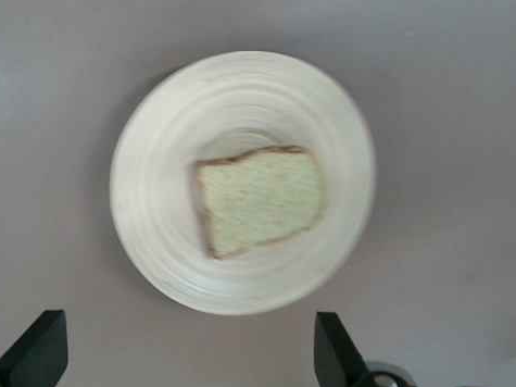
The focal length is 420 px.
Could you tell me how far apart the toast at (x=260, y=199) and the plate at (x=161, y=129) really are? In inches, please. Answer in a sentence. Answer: The estimated distance from the plate at (x=161, y=129) to the toast at (x=260, y=199) is 5.4 inches.
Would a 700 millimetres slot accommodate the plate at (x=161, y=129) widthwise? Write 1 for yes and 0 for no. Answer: 1
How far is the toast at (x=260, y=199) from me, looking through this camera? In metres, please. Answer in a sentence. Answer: The distance from the camera to the toast at (x=260, y=199) is 0.487 metres.
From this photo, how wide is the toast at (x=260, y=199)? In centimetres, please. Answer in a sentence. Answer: Measured across, the toast at (x=260, y=199) comes to 14.0 centimetres.
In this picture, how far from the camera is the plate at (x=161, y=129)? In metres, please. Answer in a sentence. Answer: The plate at (x=161, y=129) has a depth from the camera of 0.448 metres.
